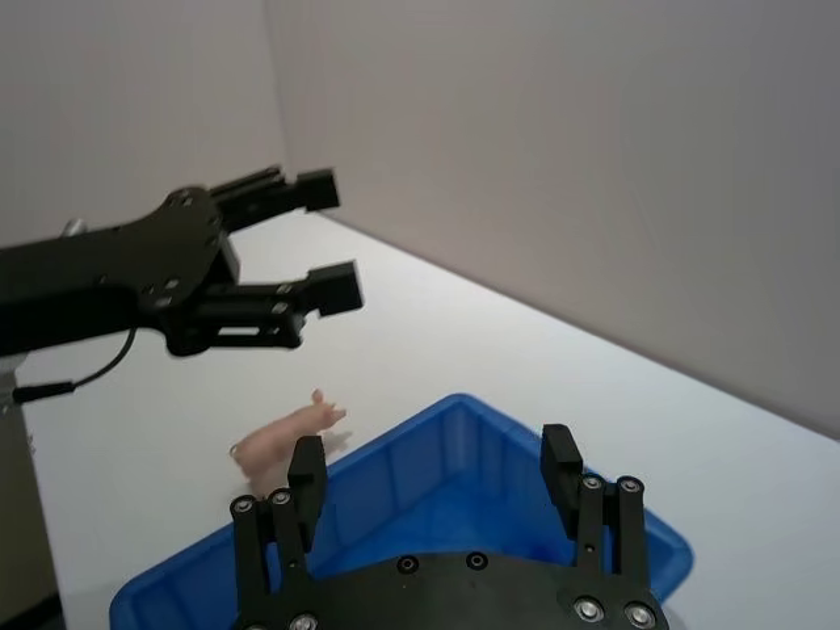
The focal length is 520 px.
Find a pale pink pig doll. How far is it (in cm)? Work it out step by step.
Pixel: (264, 453)
Edges: (244, 473), (341, 409)
Size in the image = √((341 − 244)² + (473 − 409)²) = 116 px
Physical size ≈ 8.8 cm
Depth = focal length × physical size / size in the image = 520 × 8.8 / 116 = 39.4 cm
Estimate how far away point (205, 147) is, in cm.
86.4
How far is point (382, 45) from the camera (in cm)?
64.5
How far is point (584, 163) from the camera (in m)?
0.493
